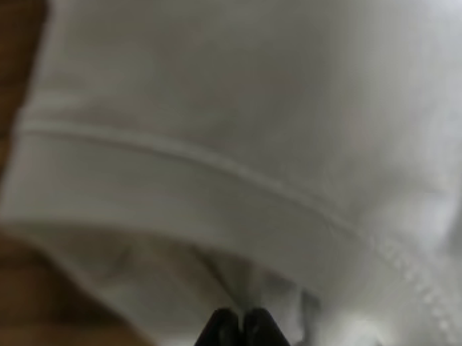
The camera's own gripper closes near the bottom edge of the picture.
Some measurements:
gripper to the white T-shirt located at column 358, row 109: go left or go right?
=> right
vertical distance from gripper axis to the white T-shirt (end-effector frame)?
=> up 4.3 cm
Forward gap along the tool axis between gripper tips and the white T-shirt?
=> 2.4 cm
